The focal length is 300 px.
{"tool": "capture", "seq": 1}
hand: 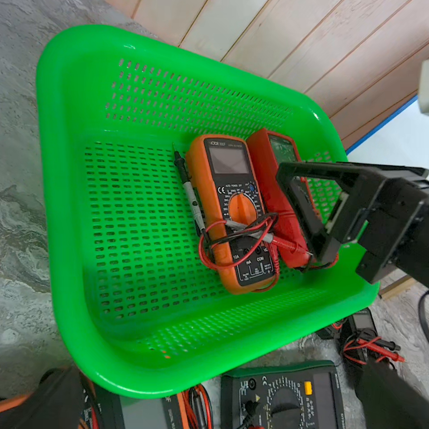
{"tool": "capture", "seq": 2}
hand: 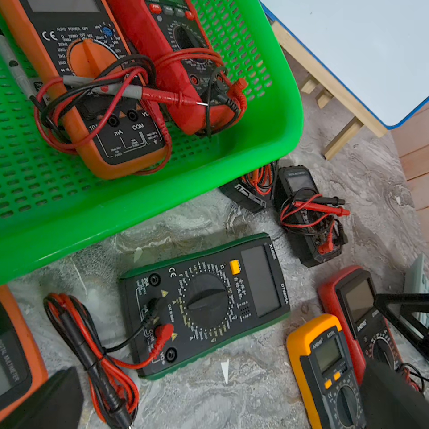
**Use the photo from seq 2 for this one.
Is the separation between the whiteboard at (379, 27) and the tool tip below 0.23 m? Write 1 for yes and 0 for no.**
0

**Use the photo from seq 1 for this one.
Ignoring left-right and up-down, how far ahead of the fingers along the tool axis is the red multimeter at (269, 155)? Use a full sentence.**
The axial distance from the jaws to the red multimeter at (269, 155) is 0.301 m.

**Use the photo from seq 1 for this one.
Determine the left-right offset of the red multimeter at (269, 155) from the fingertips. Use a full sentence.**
In the left-right direction, the red multimeter at (269, 155) is displaced from the claw by 0.060 m right.

